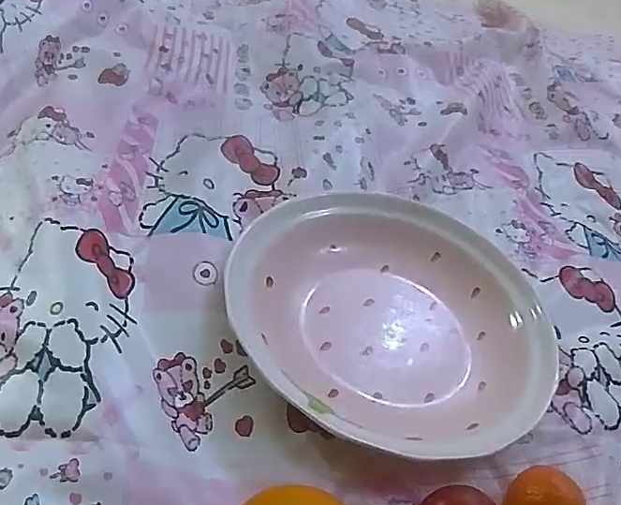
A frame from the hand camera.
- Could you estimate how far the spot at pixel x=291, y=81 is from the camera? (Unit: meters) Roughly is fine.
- Its depth is about 0.54 meters.
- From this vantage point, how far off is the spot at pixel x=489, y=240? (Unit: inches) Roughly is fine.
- The spot at pixel x=489, y=240 sits about 15 inches away.
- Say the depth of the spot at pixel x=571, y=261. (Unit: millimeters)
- 406 millimeters, roughly.
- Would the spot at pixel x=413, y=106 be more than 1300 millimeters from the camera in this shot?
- no
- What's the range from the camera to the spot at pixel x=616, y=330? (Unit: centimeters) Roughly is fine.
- I'd estimate 36 centimeters.
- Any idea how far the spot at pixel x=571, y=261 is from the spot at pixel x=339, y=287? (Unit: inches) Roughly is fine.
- Around 7 inches, point to point.
